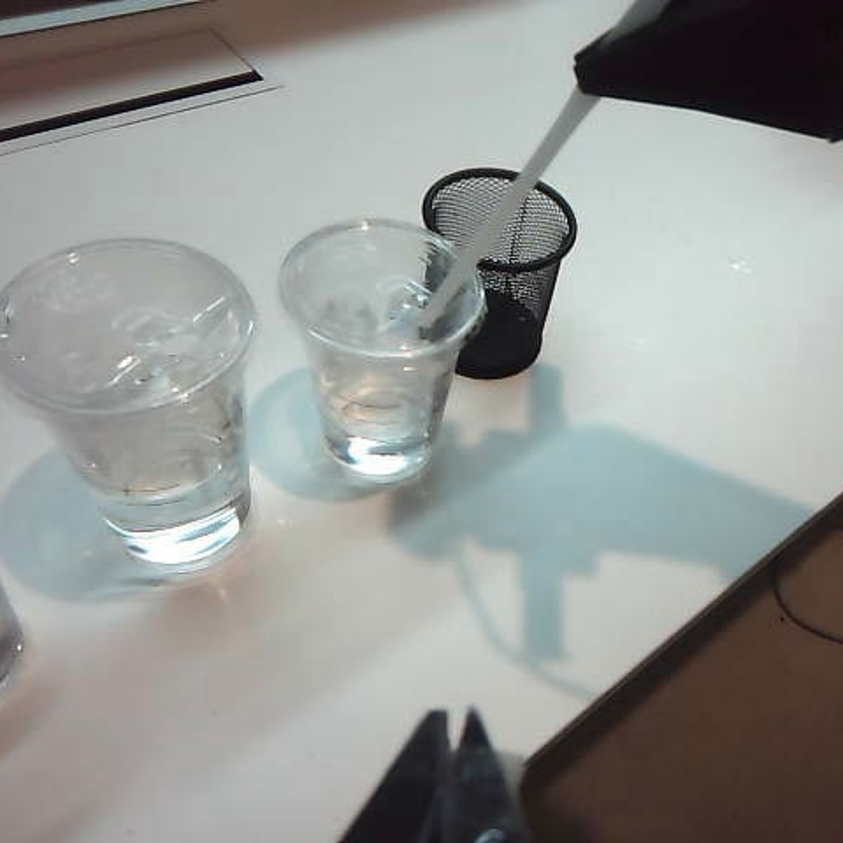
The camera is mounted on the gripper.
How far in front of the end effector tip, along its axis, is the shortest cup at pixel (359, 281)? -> 29.7 centimeters more.
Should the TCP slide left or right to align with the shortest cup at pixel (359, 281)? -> Easy: left.
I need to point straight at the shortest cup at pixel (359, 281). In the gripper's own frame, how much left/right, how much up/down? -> Shift 7.5 centimeters left and 4.5 centimeters down.
